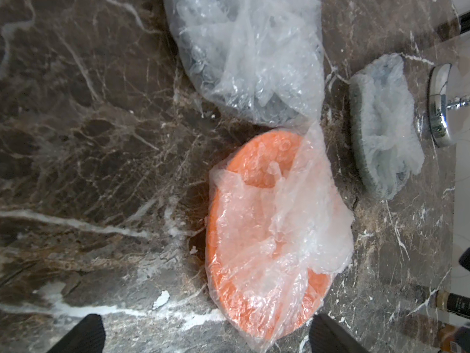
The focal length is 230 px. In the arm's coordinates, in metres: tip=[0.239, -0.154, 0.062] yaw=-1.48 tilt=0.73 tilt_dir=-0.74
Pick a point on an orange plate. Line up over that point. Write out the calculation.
Orange plate: pixel (273, 146)
Going straight down, the gripper lands at: (156, 284)
Error right in the picture ≈ 0.081 m
Error up in the picture ≈ 0.086 m
Picture right, in the arm's axes = (cos(yaw), sin(yaw)) = (cos(-1.48), sin(-1.48)) = (0.091, -0.996)
Picture up, in the arm's axes = (-sin(yaw), cos(yaw)) = (0.996, 0.091)
Move = error right × picture right + error up × picture up = 0.081 × (0.091, -0.996) + 0.086 × (0.996, 0.091) = (0.093, -0.073) m
Goal = tip + move = (0.239, -0.154) + (0.093, -0.073) = (0.332, -0.227) m
Distance to move = √(0.093² + (-0.073)²) = 0.118 m
Lined up to begin with (within 0.02 m)? 0.118 ≥ 0.02, so no
